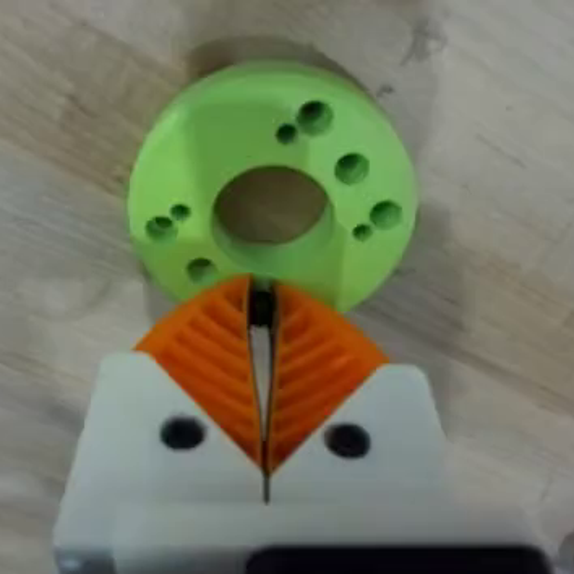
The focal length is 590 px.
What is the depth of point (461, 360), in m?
0.241
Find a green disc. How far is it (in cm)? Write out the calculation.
Location: (269, 114)
Edges: (132, 173), (415, 193)
Size in the image = √((415 - 132)² + (193 - 173)²) = 284 px
Physical size ≈ 9.1 cm
Depth = focal length · physical size / size in the image = 590 · 9.1 / 284 = 18.9 cm
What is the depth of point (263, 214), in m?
0.199
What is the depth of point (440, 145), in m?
0.191
